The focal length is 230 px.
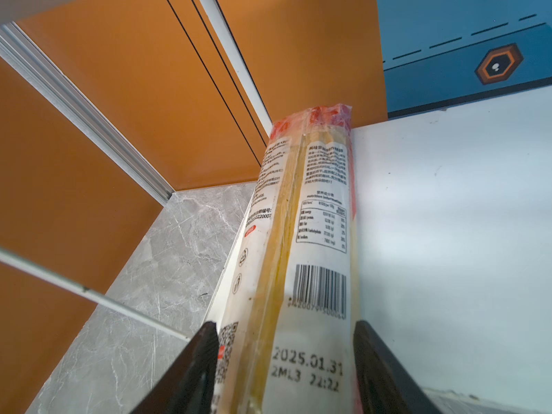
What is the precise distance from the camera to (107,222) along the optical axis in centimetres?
59.1

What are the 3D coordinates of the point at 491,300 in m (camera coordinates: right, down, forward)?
(0.102, 0.041, 0.104)

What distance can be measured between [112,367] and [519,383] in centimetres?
50.0

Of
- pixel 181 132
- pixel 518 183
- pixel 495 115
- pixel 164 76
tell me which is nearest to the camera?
pixel 518 183

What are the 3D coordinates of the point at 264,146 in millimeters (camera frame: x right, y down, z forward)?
(-24, -122, 502)

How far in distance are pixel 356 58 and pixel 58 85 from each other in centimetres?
59.4

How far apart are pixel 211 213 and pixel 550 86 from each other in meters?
0.533

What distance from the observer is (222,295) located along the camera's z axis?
0.174 meters

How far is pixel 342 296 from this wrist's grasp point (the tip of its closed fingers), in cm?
3.2

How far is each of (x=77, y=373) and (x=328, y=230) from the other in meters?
0.526

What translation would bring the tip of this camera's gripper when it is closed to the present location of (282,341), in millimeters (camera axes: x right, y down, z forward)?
(-3, 5, 6)

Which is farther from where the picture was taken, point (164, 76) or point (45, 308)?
point (45, 308)

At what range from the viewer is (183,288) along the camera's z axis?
0.434m

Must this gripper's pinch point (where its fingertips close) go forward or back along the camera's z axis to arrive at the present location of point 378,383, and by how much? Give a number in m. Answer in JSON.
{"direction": "back", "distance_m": 0.022}

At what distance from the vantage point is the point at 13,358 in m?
0.456

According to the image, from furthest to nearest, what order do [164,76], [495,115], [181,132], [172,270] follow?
[181,132] > [172,270] > [164,76] > [495,115]

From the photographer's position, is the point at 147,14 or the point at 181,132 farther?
the point at 181,132

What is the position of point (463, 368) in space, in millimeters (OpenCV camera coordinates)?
(80, 64, 95)

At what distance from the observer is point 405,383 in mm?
65

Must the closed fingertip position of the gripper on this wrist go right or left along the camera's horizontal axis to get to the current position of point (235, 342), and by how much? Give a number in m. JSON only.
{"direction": "left", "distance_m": 0.025}

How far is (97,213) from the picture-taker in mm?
575

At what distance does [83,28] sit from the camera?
413 mm

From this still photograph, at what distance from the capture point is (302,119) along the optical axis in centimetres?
22.1

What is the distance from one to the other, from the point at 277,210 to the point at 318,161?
50 millimetres

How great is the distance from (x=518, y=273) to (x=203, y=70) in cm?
46.3

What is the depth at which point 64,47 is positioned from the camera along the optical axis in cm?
45.3

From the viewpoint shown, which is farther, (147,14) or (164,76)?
(164,76)
